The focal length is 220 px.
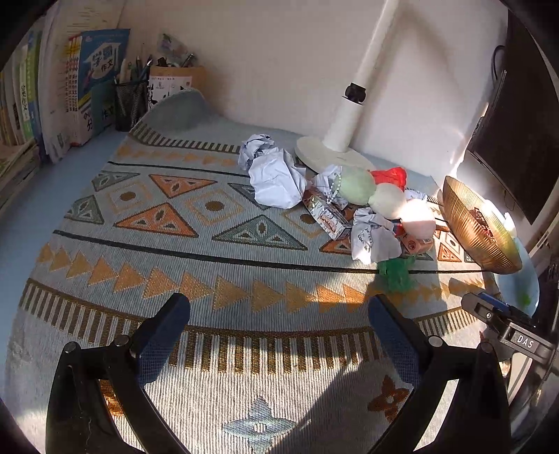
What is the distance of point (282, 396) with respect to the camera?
0.345 feet

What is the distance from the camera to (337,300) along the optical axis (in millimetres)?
165

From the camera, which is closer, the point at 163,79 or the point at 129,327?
the point at 129,327

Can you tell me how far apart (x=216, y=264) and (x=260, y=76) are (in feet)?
1.137

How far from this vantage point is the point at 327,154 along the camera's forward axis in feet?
1.093

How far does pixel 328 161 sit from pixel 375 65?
195mm

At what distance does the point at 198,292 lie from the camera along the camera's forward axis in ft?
0.465

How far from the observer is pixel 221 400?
0.312 feet

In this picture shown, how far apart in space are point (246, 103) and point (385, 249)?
0.353 meters

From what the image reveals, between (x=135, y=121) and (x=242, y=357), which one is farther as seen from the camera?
(x=135, y=121)

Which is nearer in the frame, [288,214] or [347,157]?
[288,214]

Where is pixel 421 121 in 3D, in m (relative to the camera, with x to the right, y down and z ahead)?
(0.336, -0.261, 0.366)

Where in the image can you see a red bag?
[391, 175]

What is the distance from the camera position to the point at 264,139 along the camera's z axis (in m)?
0.228

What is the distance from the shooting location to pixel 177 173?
230 mm

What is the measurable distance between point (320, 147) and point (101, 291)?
364mm

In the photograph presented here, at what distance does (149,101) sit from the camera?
0.842ft

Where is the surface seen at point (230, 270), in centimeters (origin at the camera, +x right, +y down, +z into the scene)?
(-3.6, 2.8, 16.2)
